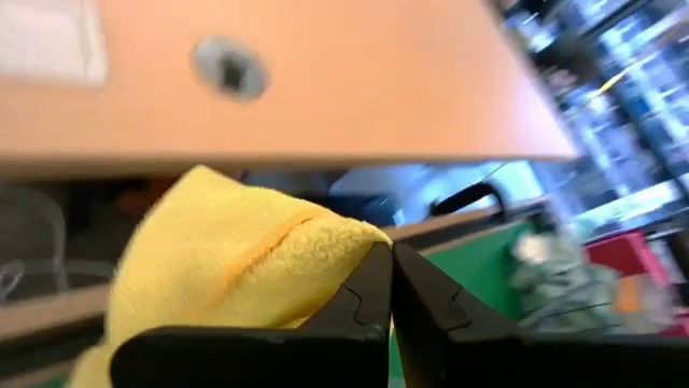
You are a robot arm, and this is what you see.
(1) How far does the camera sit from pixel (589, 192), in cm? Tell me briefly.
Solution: Maybe 279.6 cm.
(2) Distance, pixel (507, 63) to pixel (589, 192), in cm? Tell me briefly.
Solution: The distance is about 230.8 cm.
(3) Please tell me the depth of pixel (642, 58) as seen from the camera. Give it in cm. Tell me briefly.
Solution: Its depth is about 257.7 cm.
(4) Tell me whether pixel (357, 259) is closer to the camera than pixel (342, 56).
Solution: yes
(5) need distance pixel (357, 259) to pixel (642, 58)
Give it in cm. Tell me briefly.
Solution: Close to 347.2 cm.
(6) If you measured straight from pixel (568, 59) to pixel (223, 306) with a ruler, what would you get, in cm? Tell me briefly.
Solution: ~239.3 cm
